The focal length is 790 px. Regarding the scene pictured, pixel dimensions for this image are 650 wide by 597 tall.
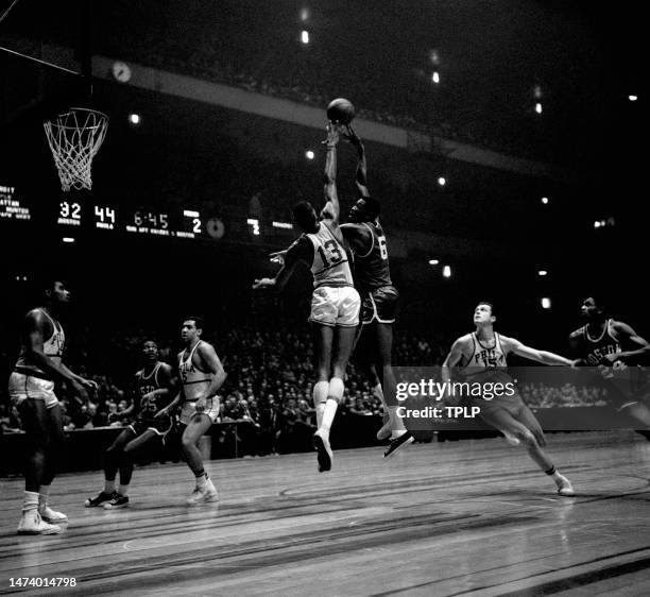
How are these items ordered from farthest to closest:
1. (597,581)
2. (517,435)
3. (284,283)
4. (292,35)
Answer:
(292,35) → (517,435) → (284,283) → (597,581)

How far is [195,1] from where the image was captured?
2570cm

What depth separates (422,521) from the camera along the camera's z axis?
6836 millimetres

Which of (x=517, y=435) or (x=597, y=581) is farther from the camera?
(x=517, y=435)

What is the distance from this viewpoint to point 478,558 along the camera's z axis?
16.7 ft

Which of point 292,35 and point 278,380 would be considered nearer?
point 278,380

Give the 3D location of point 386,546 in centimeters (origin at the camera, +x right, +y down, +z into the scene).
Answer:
(43, 175, 560)

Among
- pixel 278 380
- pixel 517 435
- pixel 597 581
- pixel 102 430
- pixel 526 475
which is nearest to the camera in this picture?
pixel 597 581

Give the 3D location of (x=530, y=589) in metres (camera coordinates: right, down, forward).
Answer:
(1.08, 1.53, 4.18)

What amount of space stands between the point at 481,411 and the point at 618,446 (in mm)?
9926

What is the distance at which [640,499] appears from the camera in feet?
26.4

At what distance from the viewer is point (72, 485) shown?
11891 mm

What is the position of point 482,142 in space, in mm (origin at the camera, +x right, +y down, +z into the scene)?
(6462, -6375, 32562)

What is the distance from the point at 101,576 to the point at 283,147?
26.2 metres

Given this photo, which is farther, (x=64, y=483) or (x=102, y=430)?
(x=102, y=430)

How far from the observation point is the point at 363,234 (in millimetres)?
7062

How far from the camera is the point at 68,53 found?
19.2 metres

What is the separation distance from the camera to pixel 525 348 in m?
8.66

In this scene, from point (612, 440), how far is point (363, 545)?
15.9 meters

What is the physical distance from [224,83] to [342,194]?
20.8 ft

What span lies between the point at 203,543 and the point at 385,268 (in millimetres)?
2903

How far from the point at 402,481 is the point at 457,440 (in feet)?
36.5

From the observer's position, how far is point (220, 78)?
25.0m
